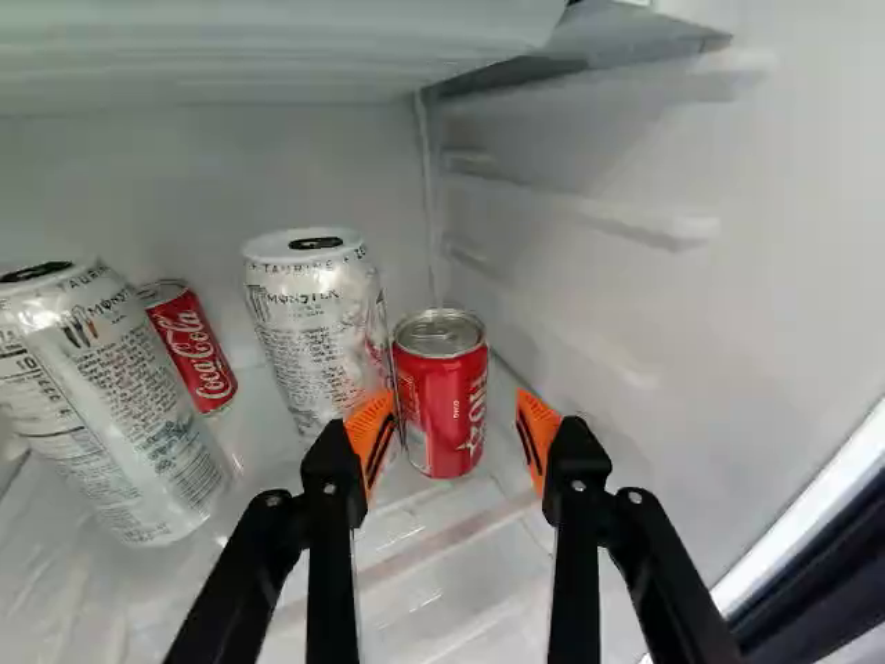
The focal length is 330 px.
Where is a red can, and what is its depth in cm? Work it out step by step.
Pixel: (176, 314)
Edges: (160, 281), (222, 406)
Apparent size = √((222 − 160)² + (406 − 281)²) = 140 px
Real size ≈ 11.1 cm
Distance = focal length × real size ÷ apparent size = 330 × 11.1 ÷ 140 = 26.2 cm
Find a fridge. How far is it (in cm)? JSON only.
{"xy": [634, 180], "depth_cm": 16.7}
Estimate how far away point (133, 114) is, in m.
0.23
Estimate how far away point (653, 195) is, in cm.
16.0
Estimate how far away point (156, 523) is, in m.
0.17
